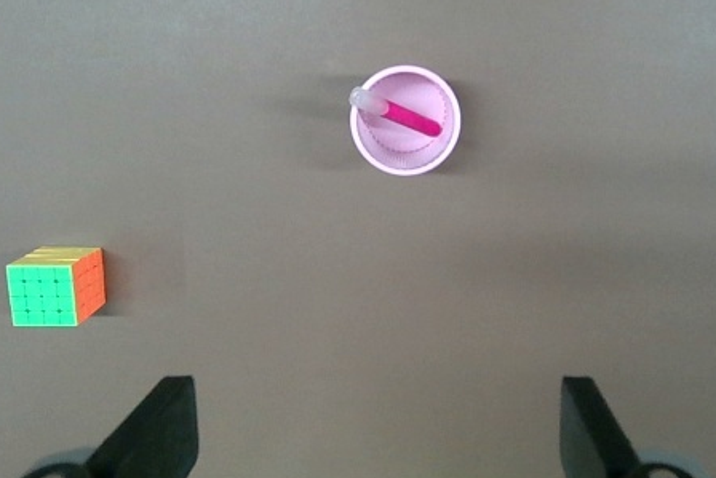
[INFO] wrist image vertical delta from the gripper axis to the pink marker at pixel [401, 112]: up 9.0 centimeters
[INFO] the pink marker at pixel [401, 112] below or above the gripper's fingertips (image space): above
